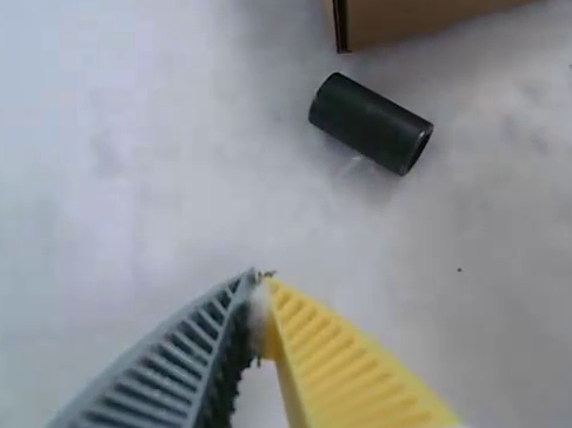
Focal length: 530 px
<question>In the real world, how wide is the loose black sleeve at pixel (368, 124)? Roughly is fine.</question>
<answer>The physical width of the loose black sleeve at pixel (368, 124) comes out to 2 cm.</answer>
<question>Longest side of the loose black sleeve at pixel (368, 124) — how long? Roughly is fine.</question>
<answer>The physical length of the loose black sleeve at pixel (368, 124) comes to roughly 4 cm.</answer>
